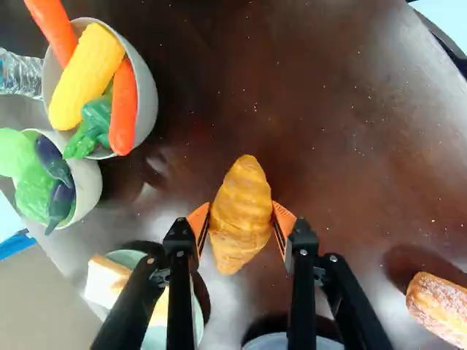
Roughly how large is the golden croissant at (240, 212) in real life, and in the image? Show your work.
True size ≈ 12.2 cm
Endpoints: (238, 269), (243, 155)
Size in the image = √((243 − 238)² + (269 − 155)²) = 114 px
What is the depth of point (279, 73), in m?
0.21
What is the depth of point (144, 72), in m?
0.21
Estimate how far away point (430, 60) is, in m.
0.17
